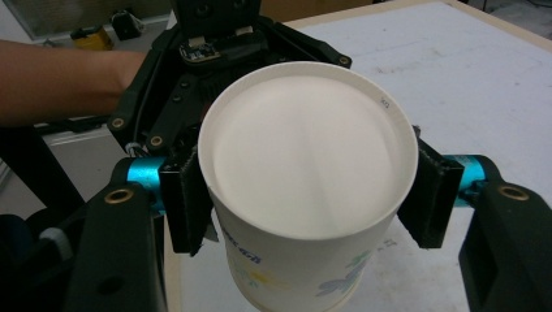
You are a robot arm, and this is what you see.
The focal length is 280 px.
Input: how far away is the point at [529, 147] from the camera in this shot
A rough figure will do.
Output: 27 cm.
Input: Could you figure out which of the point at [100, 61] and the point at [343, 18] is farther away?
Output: The point at [343, 18].
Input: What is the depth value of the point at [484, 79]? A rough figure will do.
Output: 35 cm.
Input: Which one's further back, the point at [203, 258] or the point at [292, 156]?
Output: The point at [203, 258].
